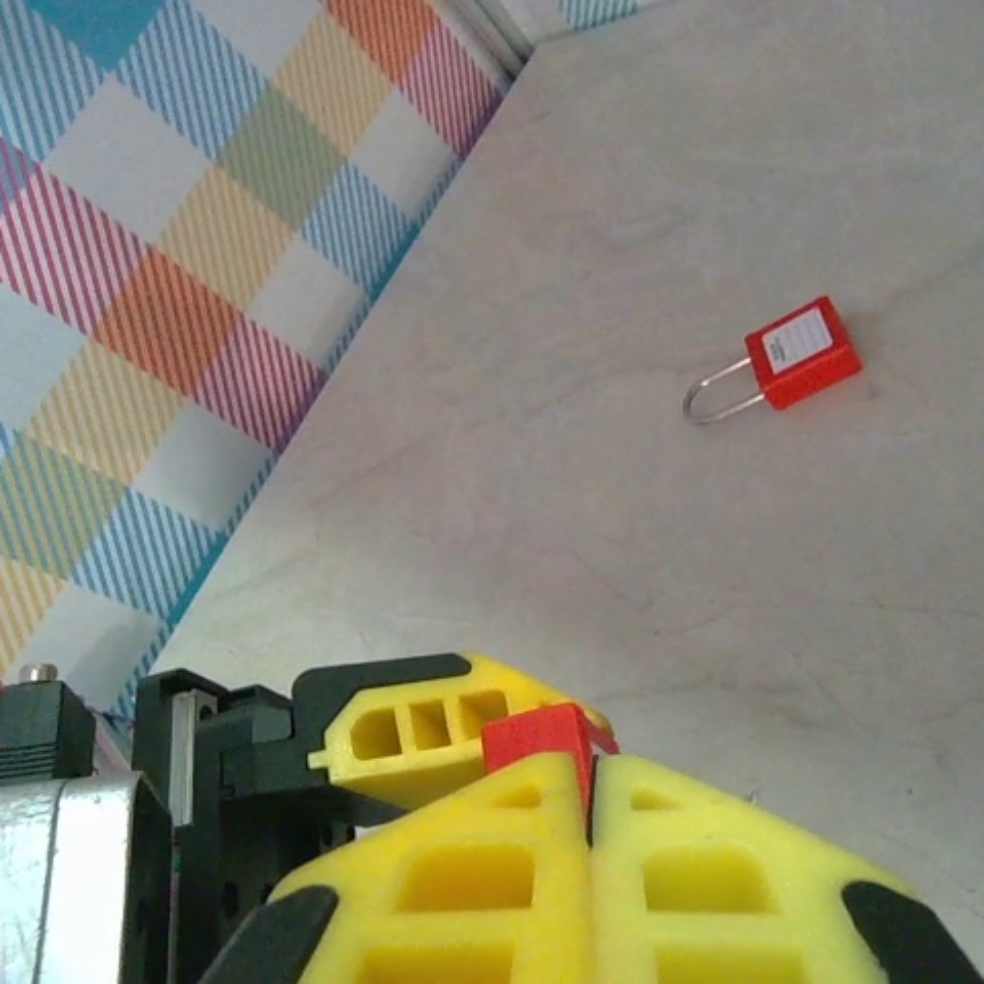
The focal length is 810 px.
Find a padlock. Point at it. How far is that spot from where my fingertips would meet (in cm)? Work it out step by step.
Where the fingertips would meet: pixel (587, 798), depth ≈ 9.3 cm
Padlock: pixel (800, 353), depth ≈ 37.8 cm
Forward = object depth − fingertip depth = 37.8 − 9.3 = 28.5 cm
Right of the fingertips ≈ 10.5 cm
Down from the fingertips ≈ -10.1 cm
Total distance = √(forward² + right² + down²) = √(28.5² + 10.5² + (-10.1)²) = 32.0 cm
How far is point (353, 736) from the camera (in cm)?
17.3
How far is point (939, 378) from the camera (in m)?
0.351
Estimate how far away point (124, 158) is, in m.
0.610
